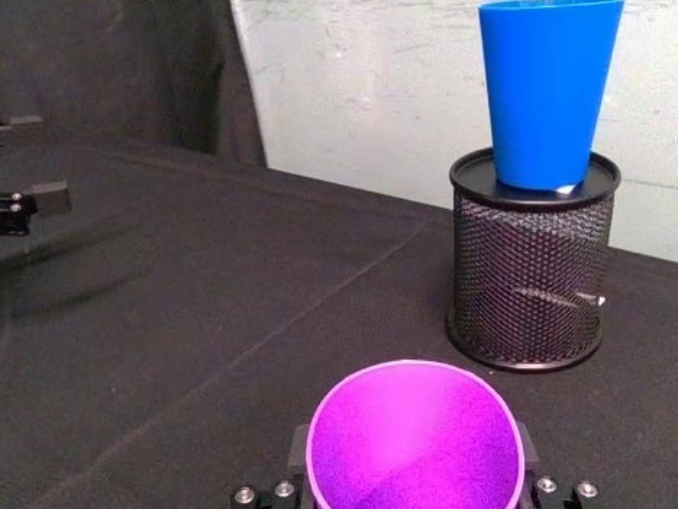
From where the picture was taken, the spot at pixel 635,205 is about 25.7 inches away.
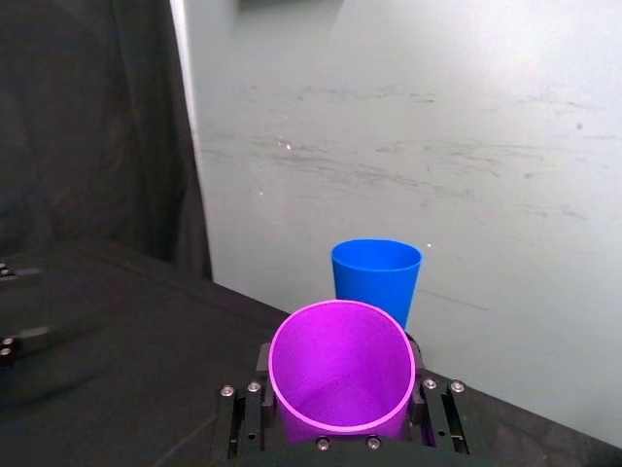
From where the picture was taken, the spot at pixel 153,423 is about 13.7 inches away.
